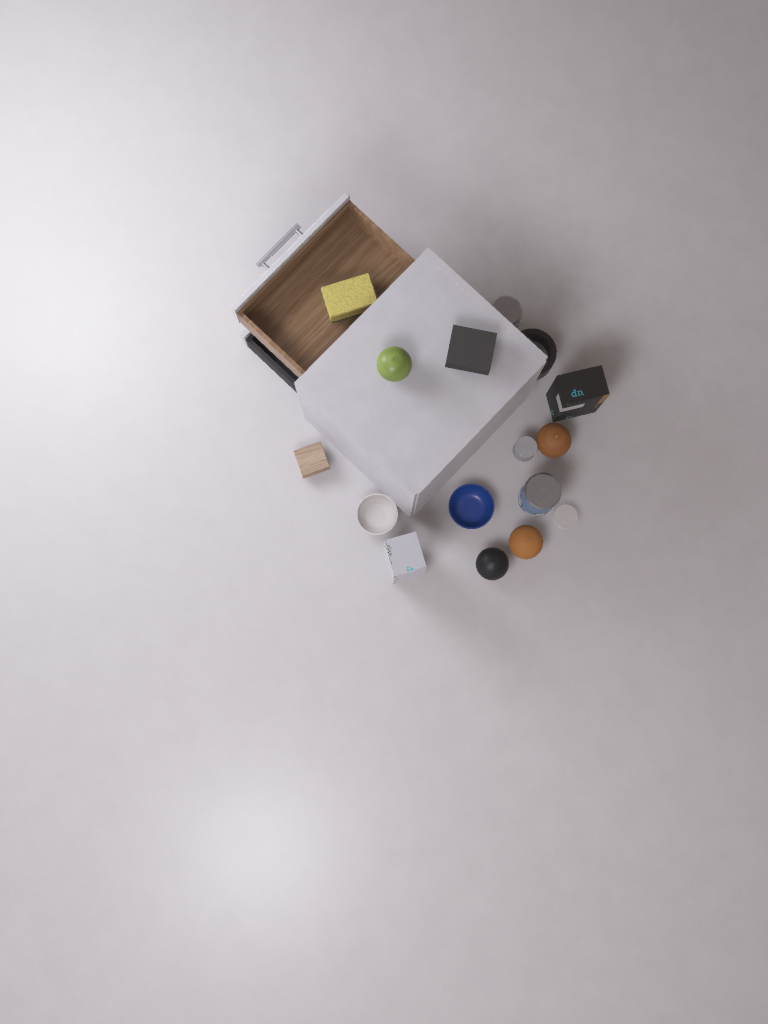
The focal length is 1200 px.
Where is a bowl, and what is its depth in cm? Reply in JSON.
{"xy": [471, 506], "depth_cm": 245.1}
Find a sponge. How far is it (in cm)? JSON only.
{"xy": [348, 297], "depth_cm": 225.1}
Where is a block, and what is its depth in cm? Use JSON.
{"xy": [312, 460], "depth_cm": 243.0}
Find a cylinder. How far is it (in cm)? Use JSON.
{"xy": [524, 448], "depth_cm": 242.2}
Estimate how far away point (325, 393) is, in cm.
217.2
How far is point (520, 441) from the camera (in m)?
2.42
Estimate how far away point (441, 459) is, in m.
2.16
